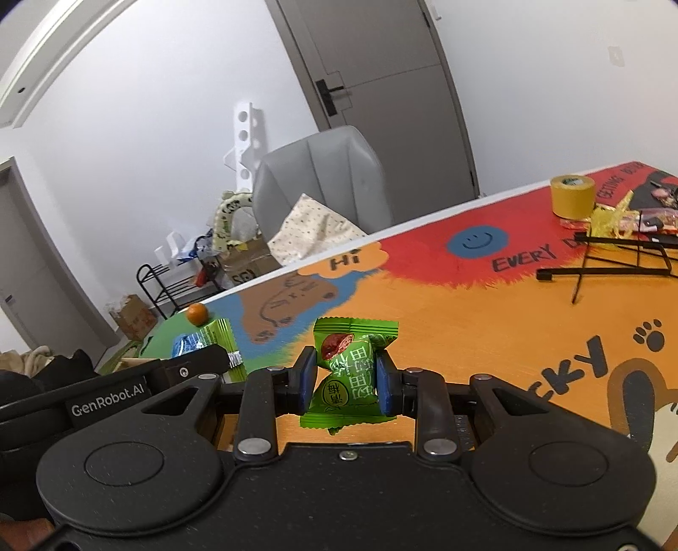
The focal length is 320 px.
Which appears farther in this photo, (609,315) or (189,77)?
(189,77)

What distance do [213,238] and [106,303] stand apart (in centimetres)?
160.6

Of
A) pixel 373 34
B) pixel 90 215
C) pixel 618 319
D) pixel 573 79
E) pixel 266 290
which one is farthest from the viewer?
pixel 90 215

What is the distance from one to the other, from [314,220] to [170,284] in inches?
70.22

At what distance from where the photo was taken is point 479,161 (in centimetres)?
173.7

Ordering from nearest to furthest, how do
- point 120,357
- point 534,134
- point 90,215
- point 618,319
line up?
point 618,319
point 534,134
point 90,215
point 120,357

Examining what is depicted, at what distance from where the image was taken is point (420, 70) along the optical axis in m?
1.55

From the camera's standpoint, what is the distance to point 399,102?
166.2 cm

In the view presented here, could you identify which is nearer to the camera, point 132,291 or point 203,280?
point 203,280

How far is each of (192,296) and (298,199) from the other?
161.2 cm

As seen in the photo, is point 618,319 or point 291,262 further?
point 291,262

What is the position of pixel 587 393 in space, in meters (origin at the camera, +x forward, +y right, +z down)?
(0.202, 0.207, 0.098)

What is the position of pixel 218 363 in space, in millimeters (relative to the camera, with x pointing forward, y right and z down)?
(172, -76, 49)

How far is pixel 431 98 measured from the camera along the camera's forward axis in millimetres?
1643

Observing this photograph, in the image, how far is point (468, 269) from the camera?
0.40 meters

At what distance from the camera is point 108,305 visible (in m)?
2.23

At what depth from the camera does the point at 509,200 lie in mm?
513

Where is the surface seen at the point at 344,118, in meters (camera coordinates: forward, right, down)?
(1.708, -0.017, -0.952)

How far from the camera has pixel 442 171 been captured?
1.90 m

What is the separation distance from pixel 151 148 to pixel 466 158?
81.57 inches

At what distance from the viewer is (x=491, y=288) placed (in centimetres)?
35.6

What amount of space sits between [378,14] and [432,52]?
39.6 centimetres

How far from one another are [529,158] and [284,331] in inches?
49.85
